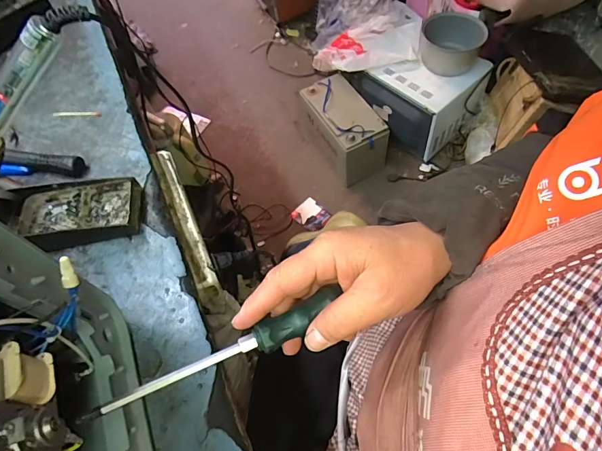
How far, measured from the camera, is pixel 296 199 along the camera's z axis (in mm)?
1442

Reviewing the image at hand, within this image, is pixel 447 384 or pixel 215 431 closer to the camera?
pixel 447 384

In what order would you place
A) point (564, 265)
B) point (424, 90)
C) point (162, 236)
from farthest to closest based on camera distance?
point (424, 90)
point (162, 236)
point (564, 265)

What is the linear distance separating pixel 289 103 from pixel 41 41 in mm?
1510

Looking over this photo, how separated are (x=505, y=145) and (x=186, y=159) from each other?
1.067 meters

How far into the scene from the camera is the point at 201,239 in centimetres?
48.0

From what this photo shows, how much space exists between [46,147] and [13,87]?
242 mm

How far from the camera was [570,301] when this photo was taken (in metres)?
0.181

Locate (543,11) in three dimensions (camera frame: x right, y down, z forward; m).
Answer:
(0.831, -0.733, 1.244)

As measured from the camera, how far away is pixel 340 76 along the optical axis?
1412mm

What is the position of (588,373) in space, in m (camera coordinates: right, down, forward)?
(0.121, 0.063, 0.152)

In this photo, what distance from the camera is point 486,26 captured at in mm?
1314

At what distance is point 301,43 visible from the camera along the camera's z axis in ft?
6.401

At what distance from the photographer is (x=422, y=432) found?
0.251m

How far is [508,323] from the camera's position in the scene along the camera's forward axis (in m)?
0.211

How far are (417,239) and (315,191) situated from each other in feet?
3.882

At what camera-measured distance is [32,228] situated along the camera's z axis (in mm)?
454

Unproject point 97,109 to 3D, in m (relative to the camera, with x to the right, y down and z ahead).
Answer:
(-0.275, -0.159, 0.560)

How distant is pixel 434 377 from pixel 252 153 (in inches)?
55.31

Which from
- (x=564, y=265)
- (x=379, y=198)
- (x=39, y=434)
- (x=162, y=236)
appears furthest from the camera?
(x=379, y=198)

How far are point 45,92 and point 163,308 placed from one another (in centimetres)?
40.2

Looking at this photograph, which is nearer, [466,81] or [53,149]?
[53,149]

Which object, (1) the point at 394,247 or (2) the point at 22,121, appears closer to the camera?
(1) the point at 394,247
